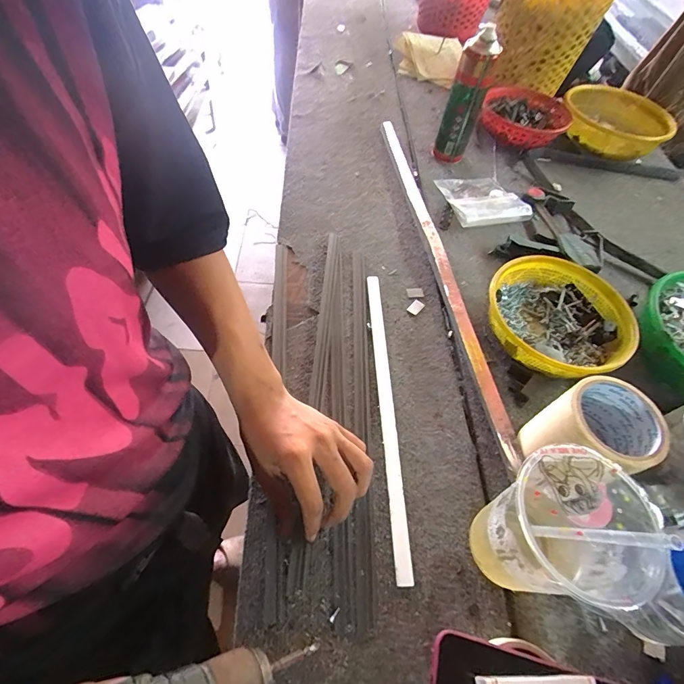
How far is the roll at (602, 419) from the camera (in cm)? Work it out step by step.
Endpoints: (520, 429), (668, 454)
True span ≈ 15.9 cm
Span in the image = √((668 − 520)² + (454 − 429)²) = 150 px
Focal length ≈ 400 px
Distance from the camera = focal length × true span ÷ span in the image = 400 × 15.9 ÷ 150 = 42.4 cm
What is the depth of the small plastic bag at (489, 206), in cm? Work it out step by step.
Endpoints: (434, 180), (532, 216)
True span ≈ 19.4 cm
Span in the image = √((532 − 434)² + (216 − 180)²) = 104 px
Distance from the camera = focal length × true span ÷ span in the image = 400 × 19.4 ÷ 104 = 74.6 cm
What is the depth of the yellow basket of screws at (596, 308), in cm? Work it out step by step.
Endpoints: (488, 319), (636, 320)
True span ≈ 20.4 cm
Span in the image = √((636 − 488)² + (320 − 319)²) = 148 px
Distance from the camera = focal length × true span ÷ span in the image = 400 × 20.4 ÷ 148 = 55.1 cm
